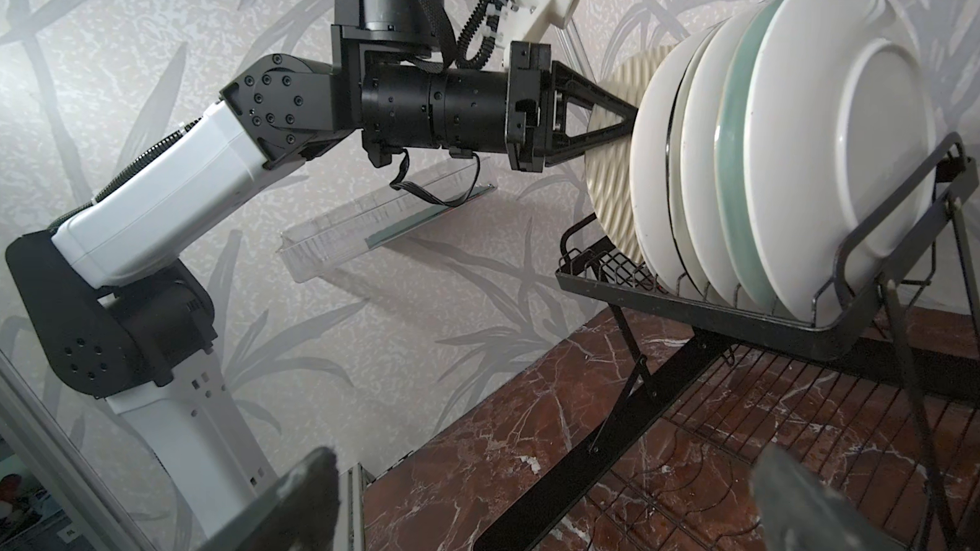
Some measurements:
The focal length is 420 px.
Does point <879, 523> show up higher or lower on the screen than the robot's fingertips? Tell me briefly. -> Point <879, 523> is lower in the shot.
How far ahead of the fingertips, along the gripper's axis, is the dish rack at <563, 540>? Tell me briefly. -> 20.1 centimetres or so.
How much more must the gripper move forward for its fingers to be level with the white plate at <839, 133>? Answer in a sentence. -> The white plate at <839, 133> is 14.5 centimetres ahead.
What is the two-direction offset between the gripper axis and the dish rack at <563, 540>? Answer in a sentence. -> Go 2.0 centimetres right and 39.8 centimetres down.
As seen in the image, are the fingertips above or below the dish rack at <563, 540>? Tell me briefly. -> The fingertips appear above the dish rack at <563, 540> in the image.
